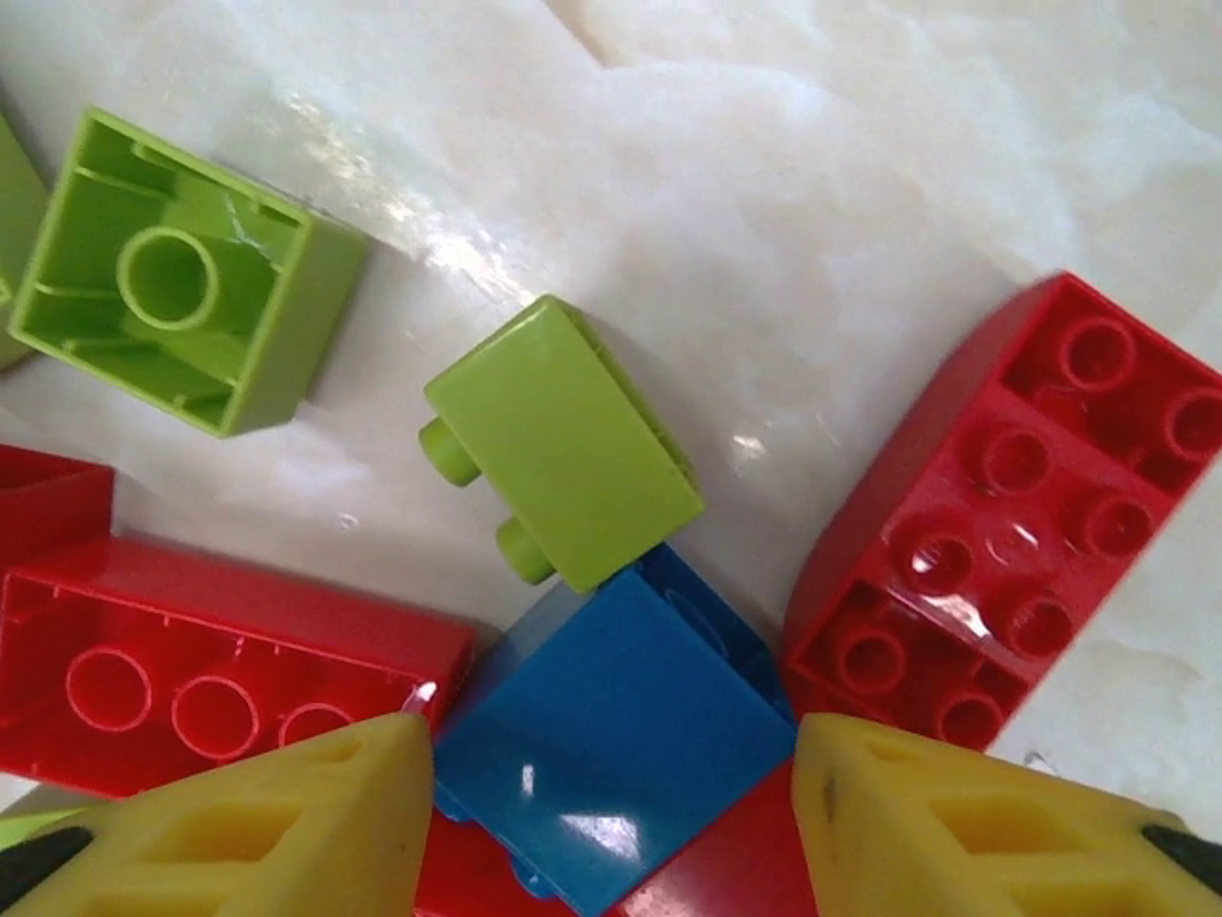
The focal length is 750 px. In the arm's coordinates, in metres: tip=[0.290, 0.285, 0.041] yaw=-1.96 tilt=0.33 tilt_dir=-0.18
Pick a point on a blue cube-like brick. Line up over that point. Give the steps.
Blue cube-like brick: at (611, 709)
Going straight down, the gripper lands at: (619, 729)
Offset right in the image ≈ -0.001 m
Offset up in the image ≈ 0.003 m
Image right, in the arm's axes = (cos(yaw), sin(yaw)) = (cos(-1.96), sin(-1.96)) = (-0.379, -0.925)
Image up, in the arm's axes = (-sin(yaw), cos(yaw)) = (0.925, -0.379)
Move = offset right * image right + offset up * image up = -0.001 * (-0.379, -0.925) + 0.003 * (0.925, -0.379) = (0.003, 0.000) m
Goal = tip + move = (0.290, 0.285) + (0.003, 0.000) = (0.293, 0.285) m
Length of the move = sqrt(0.003^2 + 0.000^2) = 0.003 m
Lined up to begin with (within 0.02 m)? 0.003 < 0.02, so yes
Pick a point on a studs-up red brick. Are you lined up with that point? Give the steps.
Studs-up red brick: at (1012, 518)
Going straight down, the gripper lands at: (619, 729)
Offset right in the image ≈ 0.052 m
Offset up in the image ≈ 0.027 m
Image right, in the arm's axes = (cos(yaw), sin(yaw)) = (cos(-1.96), sin(-1.96)) = (-0.379, -0.925)
Image up, in the arm's axes = (-sin(yaw), cos(yaw)) = (0.925, -0.379)
Move = offset right * image right + offset up * image up = 0.052 * (-0.379, -0.925) + 0.027 * (0.925, -0.379) = (0.005, -0.058) m
Goal = tip + move = (0.290, 0.285) + (0.005, -0.058) = (0.295, 0.227) m
Length of the move = sqrt(0.005^2 + (-0.058)^2) = 0.058 m
Lined up (within 0.02 m)? 0.058 >= 0.02, so no
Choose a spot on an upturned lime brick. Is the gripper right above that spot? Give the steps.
Upturned lime brick: at (182, 268)
Going straight down, the gripper lands at: (619, 729)
Offset right in the image ≈ -0.060 m
Offset up in the image ≈ 0.061 m
Image right, in the arm's axes = (cos(yaw), sin(yaw)) = (cos(-1.96), sin(-1.96)) = (-0.379, -0.925)
Image up, in the arm's axes = (-sin(yaw), cos(yaw)) = (0.925, -0.379)
Move = offset right * image right + offset up * image up = -0.060 * (-0.379, -0.925) + 0.061 * (0.925, -0.379) = (0.079, 0.032) m
Goal = tip + move = (0.290, 0.285) + (0.079, 0.032) = (0.369, 0.317) m
Length of the move = sqrt(0.079^2 + 0.032^2) = 0.085 m
Lined up (within 0.02 m)? 0.085 >= 0.02, so no
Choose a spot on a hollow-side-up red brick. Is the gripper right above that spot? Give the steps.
Hollow-side-up red brick: at (193, 669)
Going straight down, the gripper lands at: (619, 729)
Offset right in the image ≈ -0.066 m
Offset up in the image ≈ 0.002 m
Image right, in the arm's axes = (cos(yaw), sin(yaw)) = (cos(-1.96), sin(-1.96)) = (-0.379, -0.925)
Image up, in the arm's axes = (-sin(yaw), cos(yaw)) = (0.925, -0.379)
Move = offset right * image right + offset up * image up = -0.066 * (-0.379, -0.925) + 0.002 * (0.925, -0.379) = (0.027, 0.060) m
Goal = tip + move = (0.290, 0.285) + (0.027, 0.060) = (0.317, 0.345) m
Length of the move = sqrt(0.027^2 + 0.060^2) = 0.066 m
Lined up (within 0.02 m)? 0.066 >= 0.02, so no
